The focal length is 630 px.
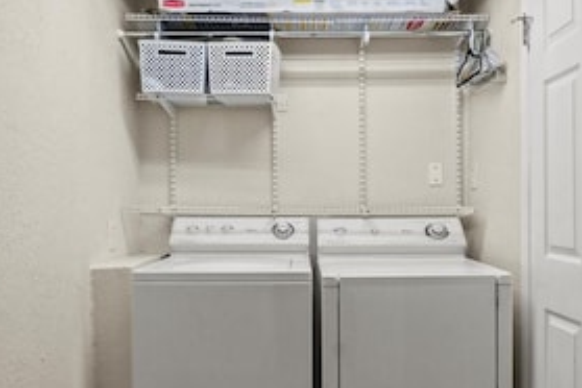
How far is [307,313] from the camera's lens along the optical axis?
229 cm

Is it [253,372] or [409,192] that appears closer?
[253,372]

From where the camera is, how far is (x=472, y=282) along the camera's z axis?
2.26 meters

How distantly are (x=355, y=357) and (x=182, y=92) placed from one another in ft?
4.27

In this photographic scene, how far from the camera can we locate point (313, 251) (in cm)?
299

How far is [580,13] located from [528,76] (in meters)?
0.40

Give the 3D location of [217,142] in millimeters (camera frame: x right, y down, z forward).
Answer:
(-350, -242, 3080)

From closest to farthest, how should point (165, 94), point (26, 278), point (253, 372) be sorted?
point (26, 278), point (253, 372), point (165, 94)

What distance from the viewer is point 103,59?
2579 millimetres

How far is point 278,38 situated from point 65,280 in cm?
157

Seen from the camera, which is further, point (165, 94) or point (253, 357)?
point (165, 94)

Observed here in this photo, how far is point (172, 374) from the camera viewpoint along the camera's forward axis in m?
2.27

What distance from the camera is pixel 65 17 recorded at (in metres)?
2.18

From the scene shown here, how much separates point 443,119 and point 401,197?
1.38 ft

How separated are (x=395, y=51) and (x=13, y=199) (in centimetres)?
194

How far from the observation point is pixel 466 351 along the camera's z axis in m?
2.24

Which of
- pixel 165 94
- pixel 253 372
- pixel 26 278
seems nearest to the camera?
pixel 26 278

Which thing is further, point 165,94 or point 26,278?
point 165,94

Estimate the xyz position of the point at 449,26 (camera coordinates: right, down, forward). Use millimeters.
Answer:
(713, -748, 2859)

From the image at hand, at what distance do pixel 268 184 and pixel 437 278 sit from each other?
1.09 metres

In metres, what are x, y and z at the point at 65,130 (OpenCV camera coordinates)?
(-0.75, -0.21, 2.16)

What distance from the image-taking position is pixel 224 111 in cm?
309

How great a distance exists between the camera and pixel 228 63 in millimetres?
2723
